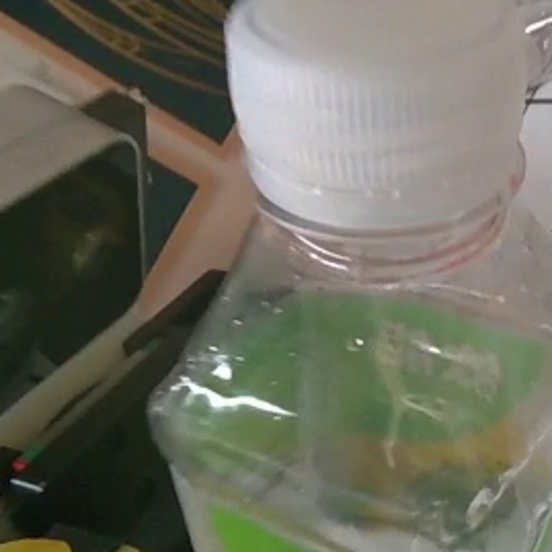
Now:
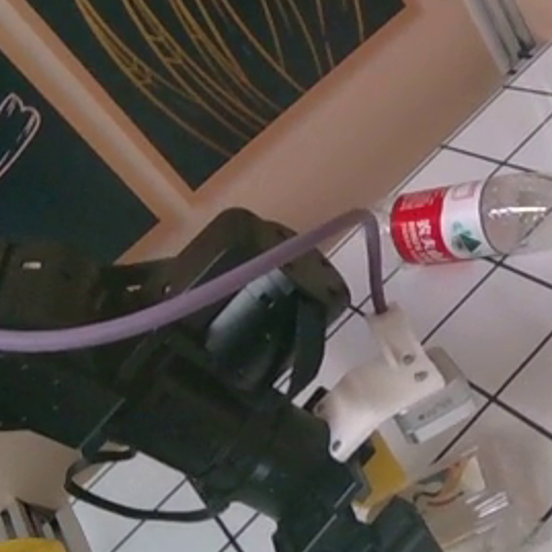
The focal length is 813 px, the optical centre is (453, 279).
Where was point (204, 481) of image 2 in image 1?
moved
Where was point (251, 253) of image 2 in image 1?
moved
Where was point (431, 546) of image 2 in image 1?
hidden
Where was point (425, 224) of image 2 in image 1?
hidden
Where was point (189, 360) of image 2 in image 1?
moved
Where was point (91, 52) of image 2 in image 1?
[71, 37]
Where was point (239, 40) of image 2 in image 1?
out of view
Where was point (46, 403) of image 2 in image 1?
moved
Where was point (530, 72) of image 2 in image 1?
out of view
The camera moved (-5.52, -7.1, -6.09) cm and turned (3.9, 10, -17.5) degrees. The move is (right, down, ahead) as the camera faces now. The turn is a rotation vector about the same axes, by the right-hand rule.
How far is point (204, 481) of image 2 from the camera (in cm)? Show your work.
Same point in image 1: it moved, so can't triangulate
Estimated depth ~ 38.5 cm
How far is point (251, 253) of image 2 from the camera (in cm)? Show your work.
Same point in image 1: it moved, so can't triangulate
Estimated depth ~ 34.3 cm
